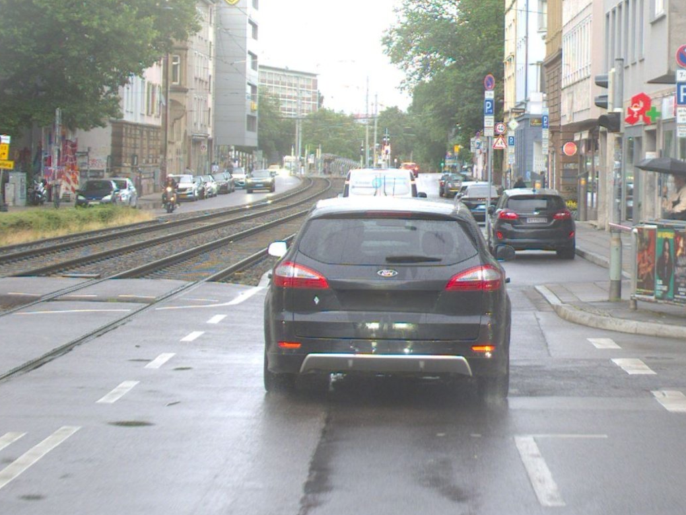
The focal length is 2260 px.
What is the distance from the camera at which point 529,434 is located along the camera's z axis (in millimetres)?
14630

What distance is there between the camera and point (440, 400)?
15.6 m

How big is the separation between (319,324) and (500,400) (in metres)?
1.35

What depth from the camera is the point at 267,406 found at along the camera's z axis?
15941 millimetres

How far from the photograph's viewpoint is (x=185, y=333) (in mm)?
23181

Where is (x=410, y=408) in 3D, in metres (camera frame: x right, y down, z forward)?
(0.46, 1.02, 15.43)

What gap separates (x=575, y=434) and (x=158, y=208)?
59987 millimetres

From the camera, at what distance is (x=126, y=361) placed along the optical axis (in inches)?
769

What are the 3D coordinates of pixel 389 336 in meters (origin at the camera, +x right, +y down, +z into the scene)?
(0.32, 0.53, 15.39)

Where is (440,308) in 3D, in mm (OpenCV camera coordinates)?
(659, 343, 15381)

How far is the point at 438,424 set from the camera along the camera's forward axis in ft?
51.3

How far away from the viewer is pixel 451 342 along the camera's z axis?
15.3 metres

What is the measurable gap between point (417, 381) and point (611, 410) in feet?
4.60

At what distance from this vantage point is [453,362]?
50.8 ft

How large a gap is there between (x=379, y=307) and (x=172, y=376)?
341 cm

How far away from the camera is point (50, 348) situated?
2092 centimetres

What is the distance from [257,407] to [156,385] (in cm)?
217

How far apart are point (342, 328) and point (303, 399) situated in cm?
64
